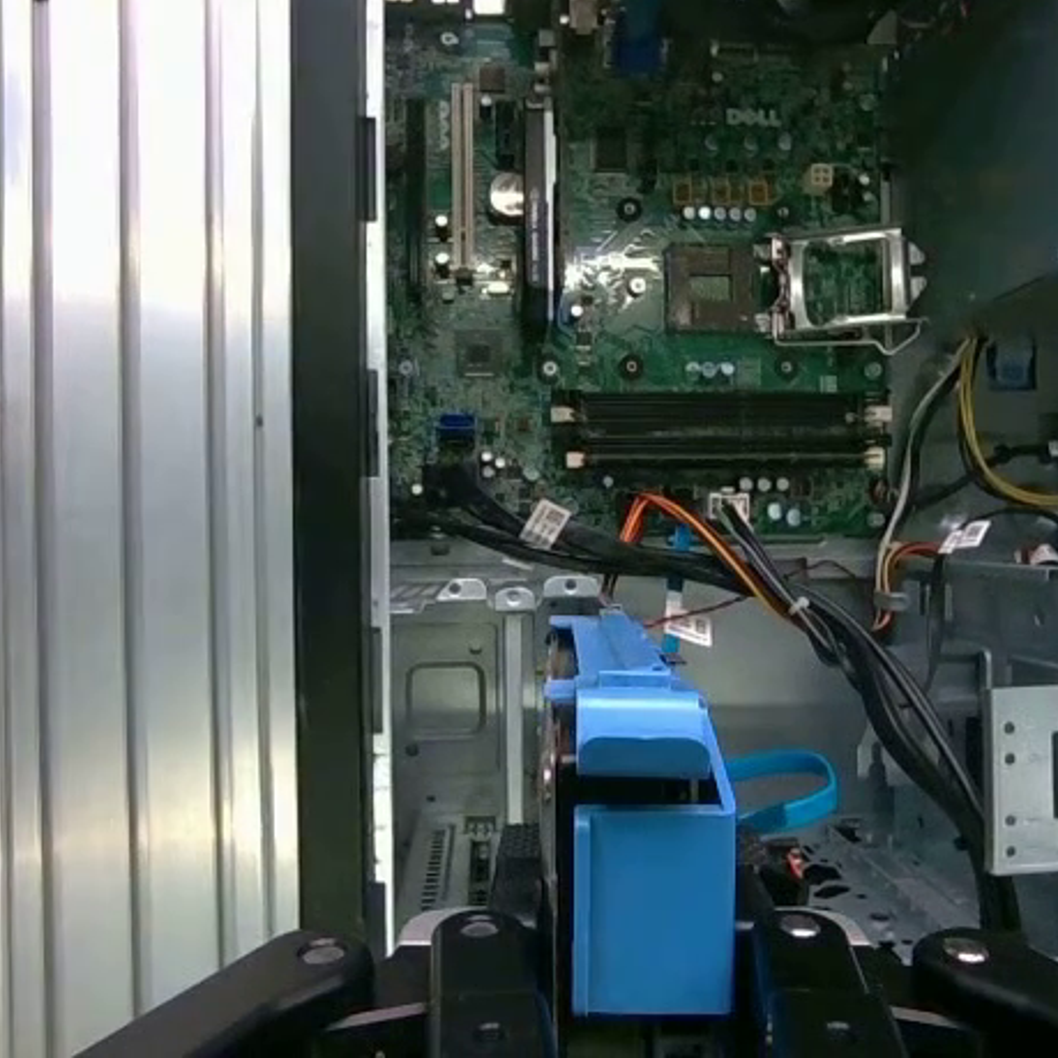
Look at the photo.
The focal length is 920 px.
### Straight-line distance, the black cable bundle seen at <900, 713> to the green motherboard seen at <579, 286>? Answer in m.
Between the black cable bundle seen at <900, 713> and the green motherboard seen at <579, 286>, the distance is 0.234 meters.

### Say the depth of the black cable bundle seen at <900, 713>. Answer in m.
In this image, the depth of the black cable bundle seen at <900, 713> is roughly 0.342 meters.

